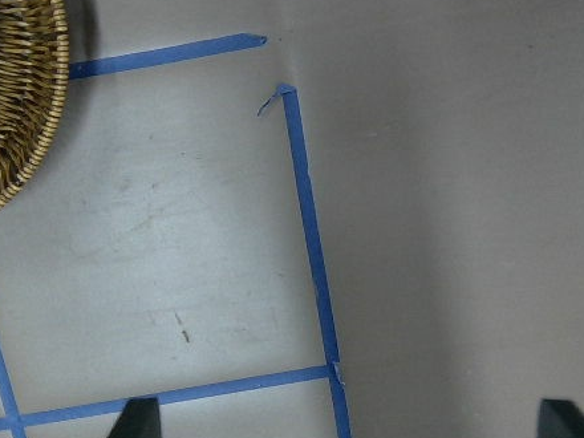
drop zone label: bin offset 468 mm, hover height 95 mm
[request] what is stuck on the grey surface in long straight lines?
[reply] blue tape
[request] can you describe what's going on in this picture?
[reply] it's a view looking down at a plain greyish surface marked with strips of tape, with part of a woven item poking in at the upper left. two dark shapes, probably the gripper's fingertips, show at the bottom edge. the surface has a few scuffs and is mostly empty.
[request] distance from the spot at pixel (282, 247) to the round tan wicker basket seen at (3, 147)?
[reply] around 19.2 centimeters
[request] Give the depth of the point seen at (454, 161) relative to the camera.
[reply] around 41.2 centimeters
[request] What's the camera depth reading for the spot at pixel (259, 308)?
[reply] around 43.7 centimeters
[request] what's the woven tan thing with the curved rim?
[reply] a wicker basket
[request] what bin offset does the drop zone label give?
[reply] the label gives a bin offset of 468 mm.
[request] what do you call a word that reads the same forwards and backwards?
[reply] a palindrome
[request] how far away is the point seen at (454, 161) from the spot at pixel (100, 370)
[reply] around 28.9 centimeters
